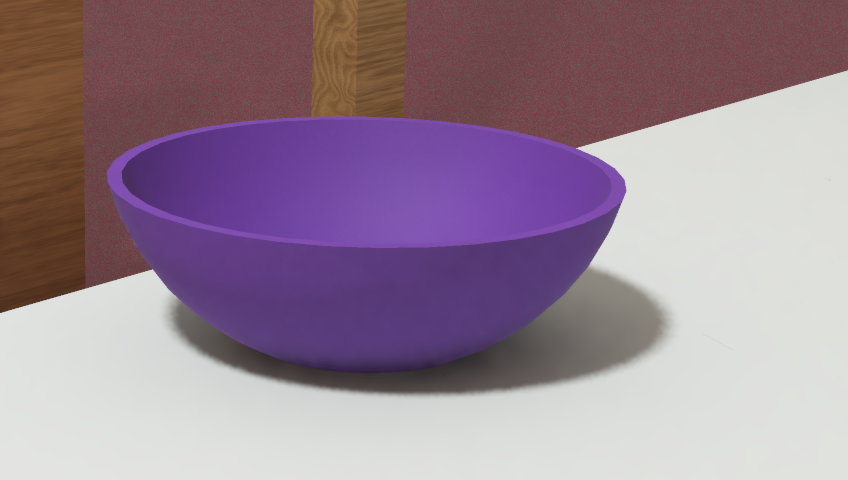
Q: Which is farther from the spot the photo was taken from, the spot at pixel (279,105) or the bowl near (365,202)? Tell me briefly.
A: The spot at pixel (279,105) lies farther out.
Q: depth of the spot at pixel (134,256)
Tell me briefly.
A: Close to 10.5 ft.
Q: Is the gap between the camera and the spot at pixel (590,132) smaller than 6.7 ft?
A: no
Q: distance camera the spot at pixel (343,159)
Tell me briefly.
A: The spot at pixel (343,159) sits about 1.8 ft away.
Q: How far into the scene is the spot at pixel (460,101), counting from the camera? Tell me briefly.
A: Approximately 13.6 ft.
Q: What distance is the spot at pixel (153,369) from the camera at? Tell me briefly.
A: Roughly 1.6 ft.
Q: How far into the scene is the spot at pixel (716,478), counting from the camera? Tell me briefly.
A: Somewhere near 1.5 ft.
